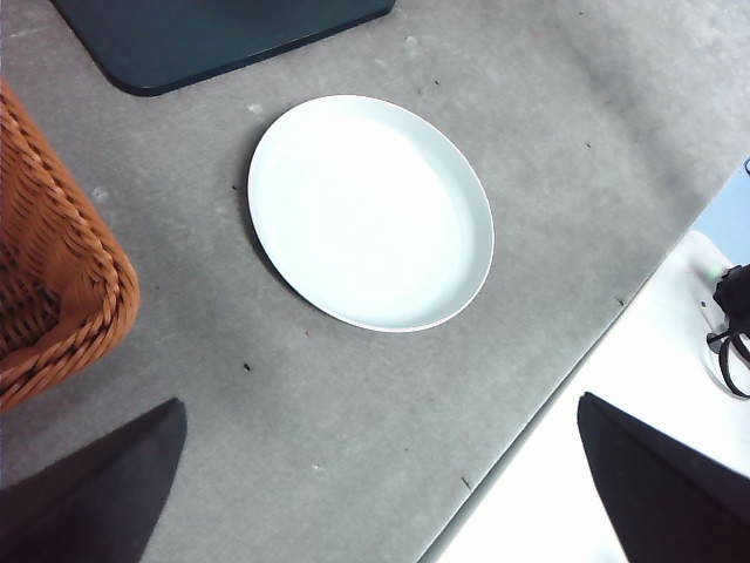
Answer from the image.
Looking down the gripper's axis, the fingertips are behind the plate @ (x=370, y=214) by 280 millimeters.
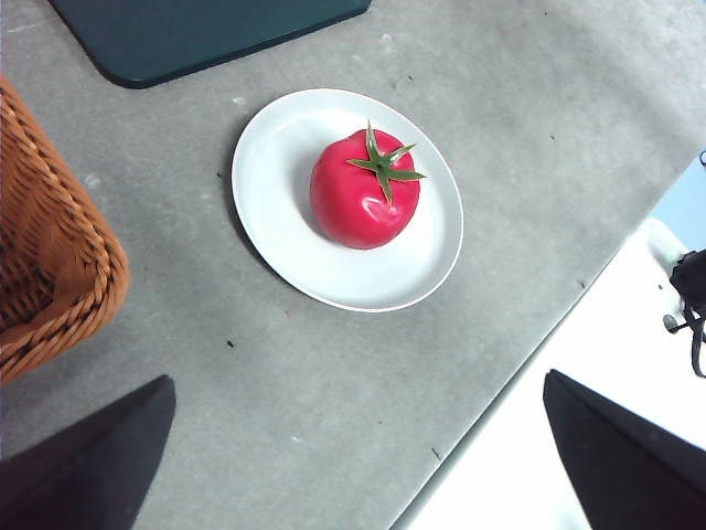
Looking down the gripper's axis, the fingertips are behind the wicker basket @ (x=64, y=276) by 144 millimeters.
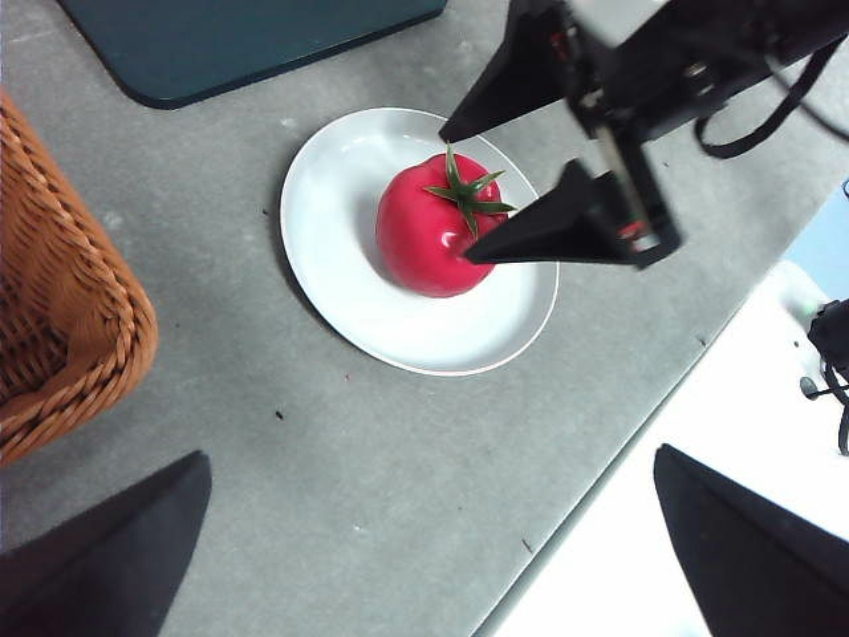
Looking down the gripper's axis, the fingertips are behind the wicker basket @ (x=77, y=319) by 145 millimeters.
